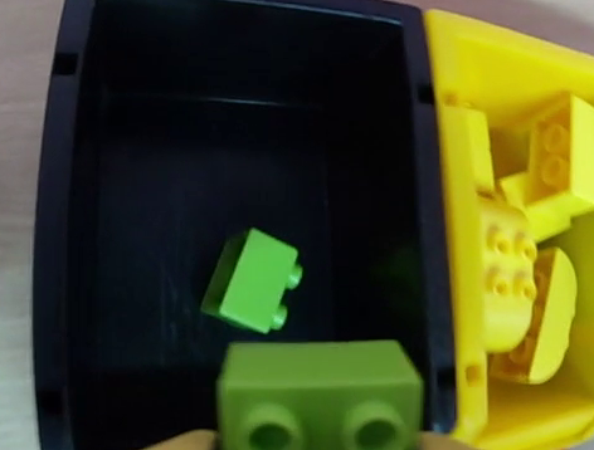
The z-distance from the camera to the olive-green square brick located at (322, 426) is 8 cm.
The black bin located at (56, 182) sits 13 cm from the camera.
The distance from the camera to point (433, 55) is 17 cm.
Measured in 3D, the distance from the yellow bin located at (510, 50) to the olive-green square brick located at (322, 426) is 16 cm.
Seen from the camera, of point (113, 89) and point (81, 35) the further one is point (113, 89).
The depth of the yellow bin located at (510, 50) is 18 cm.
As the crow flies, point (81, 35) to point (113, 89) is 7 cm.
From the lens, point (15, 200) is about 19 cm away.
